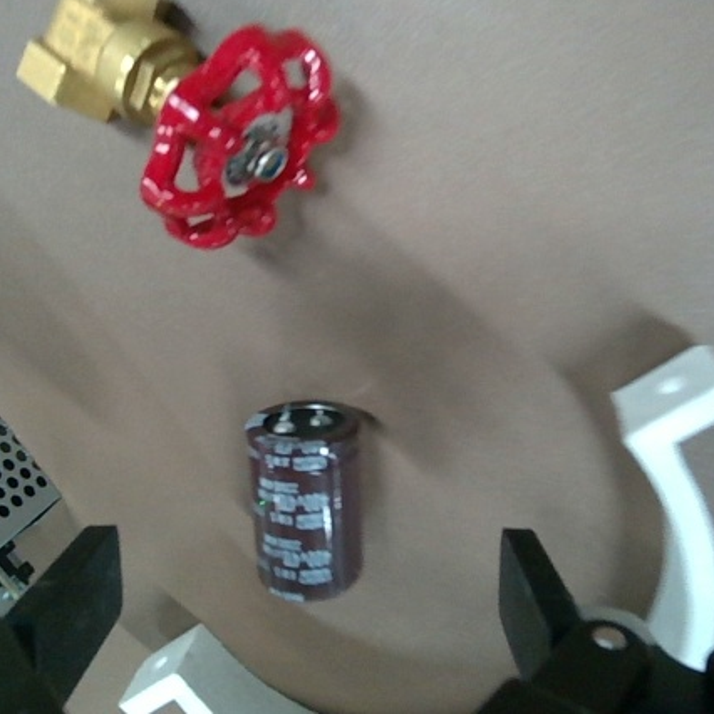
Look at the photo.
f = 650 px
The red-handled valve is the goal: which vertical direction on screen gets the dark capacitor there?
up
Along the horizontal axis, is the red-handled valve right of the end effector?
no
